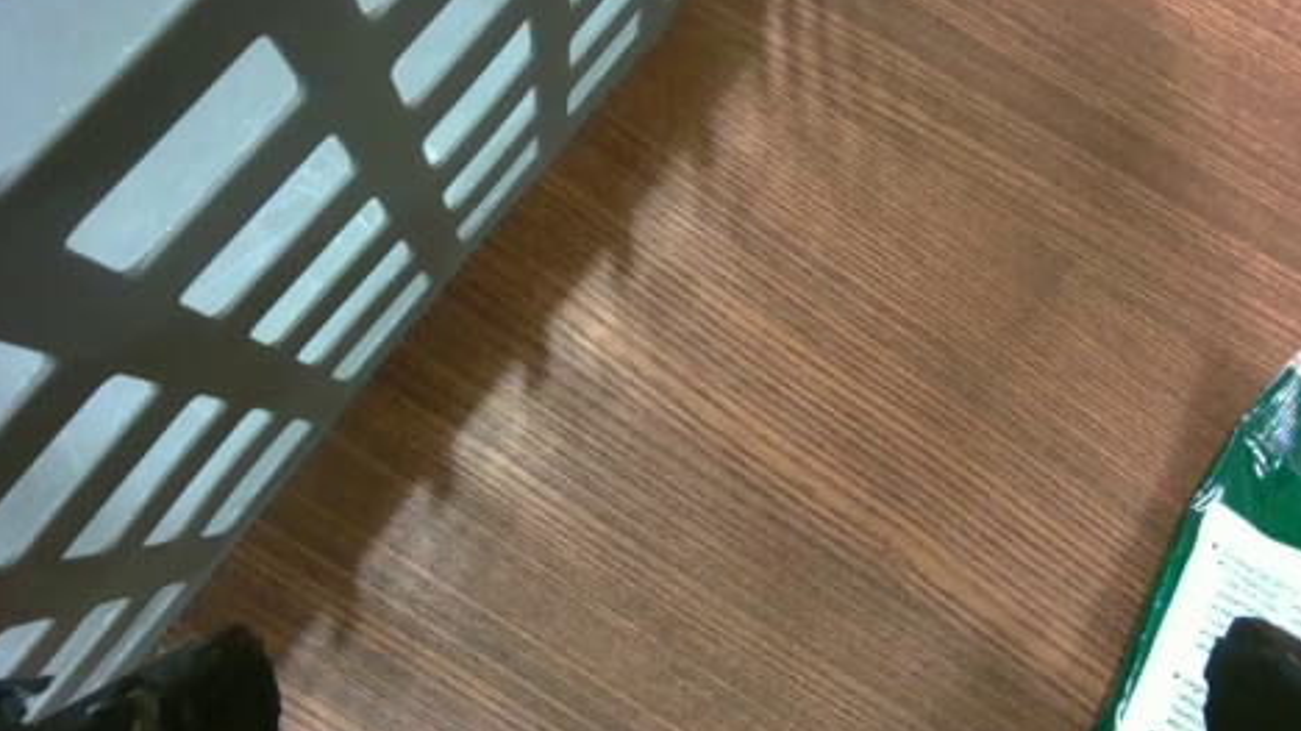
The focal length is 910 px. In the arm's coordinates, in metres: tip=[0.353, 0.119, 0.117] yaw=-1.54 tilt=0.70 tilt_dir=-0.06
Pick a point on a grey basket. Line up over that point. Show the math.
Grey basket: pixel (118, 296)
Spot straight below the gripper: (697, 620)
Gap right in the picture ≈ -0.065 m
Gap up in the picture ≈ 0.037 m
Picture right, in the arm's axes = (cos(yaw), sin(yaw)) = (cos(-1.54), sin(-1.54)) = (0.031, -1.000)
Picture up, in the arm's axes = (-sin(yaw), cos(yaw)) = (1.000, 0.031)
Move = gap right × picture right + gap up × picture up = -0.065 × (0.031, -1.000) + 0.037 × (1.000, 0.031) = (0.035, 0.066) m
Target = tip + move = (0.353, 0.119) + (0.035, 0.066) = (0.388, 0.185) m
Length of the move = √(0.035² + 0.066²) = 0.075 m
Lined up before moving (within 0.02 m)? 0.075 ≥ 0.02, so no
